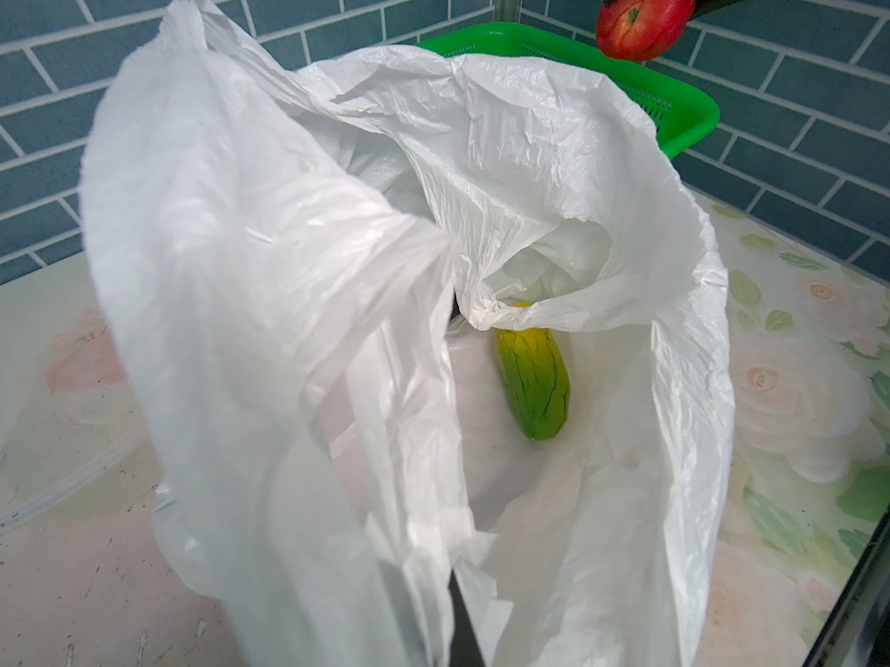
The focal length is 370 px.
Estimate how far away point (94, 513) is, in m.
0.290
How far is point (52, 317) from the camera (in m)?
0.397
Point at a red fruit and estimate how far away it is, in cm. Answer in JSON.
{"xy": [642, 25], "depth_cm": 32.2}
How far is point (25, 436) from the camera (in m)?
0.325
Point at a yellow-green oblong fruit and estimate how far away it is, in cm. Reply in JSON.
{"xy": [527, 350], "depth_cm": 30.2}
